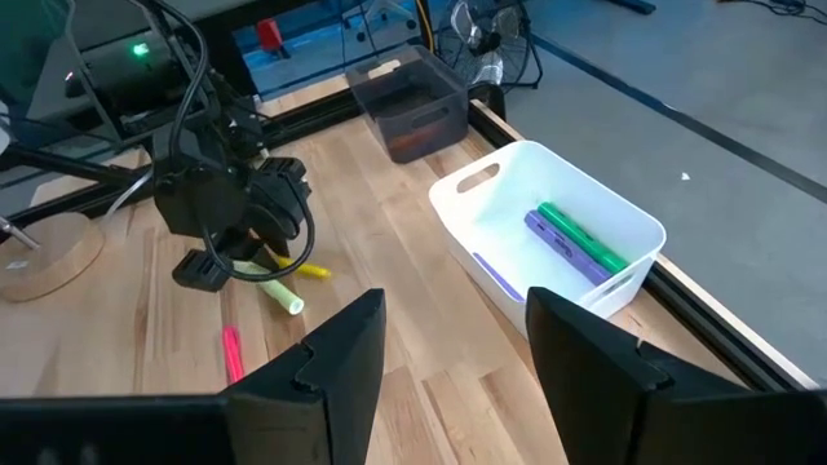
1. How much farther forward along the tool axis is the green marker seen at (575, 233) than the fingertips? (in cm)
30.8 centimetres
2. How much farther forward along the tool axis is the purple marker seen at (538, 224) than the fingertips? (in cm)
33.6 centimetres
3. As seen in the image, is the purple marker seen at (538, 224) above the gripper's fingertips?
Yes
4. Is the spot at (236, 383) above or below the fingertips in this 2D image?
Below
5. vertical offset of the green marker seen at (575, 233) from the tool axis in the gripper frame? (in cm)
9.8 centimetres down
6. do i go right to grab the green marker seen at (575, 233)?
Yes
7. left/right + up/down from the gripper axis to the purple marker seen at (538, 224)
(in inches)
4.6 inches to the right, 3.8 inches down
